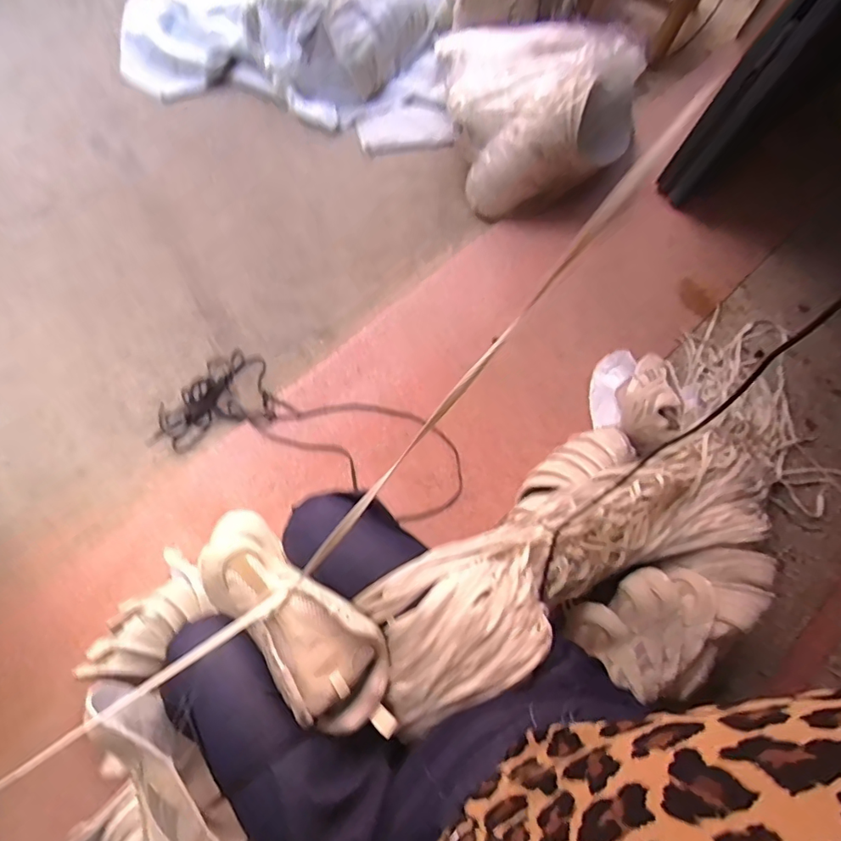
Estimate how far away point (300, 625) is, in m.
0.46
